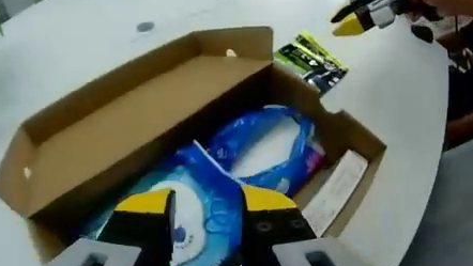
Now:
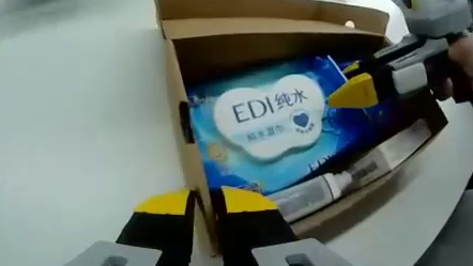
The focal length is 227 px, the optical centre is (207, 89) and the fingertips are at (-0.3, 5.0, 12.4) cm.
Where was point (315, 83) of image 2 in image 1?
[188, 179]
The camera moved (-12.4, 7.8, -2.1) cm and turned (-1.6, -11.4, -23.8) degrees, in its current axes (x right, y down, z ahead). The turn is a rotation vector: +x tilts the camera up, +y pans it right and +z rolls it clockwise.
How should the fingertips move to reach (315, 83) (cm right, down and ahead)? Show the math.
Match in image 1: (188, 179)
Lens distortion: too large to triangulate
Depth ≈ 21.4 cm
Right of the camera ≈ 11.1 cm
Down from the camera ≈ -0.5 cm
From the fingertips = (right, down, depth) - fingertips = (11.1, -0.5, 21.4) - (-0.3, 5.0, 12.4) = (11.4, -5.5, 9.0) cm
Between the fingers? no
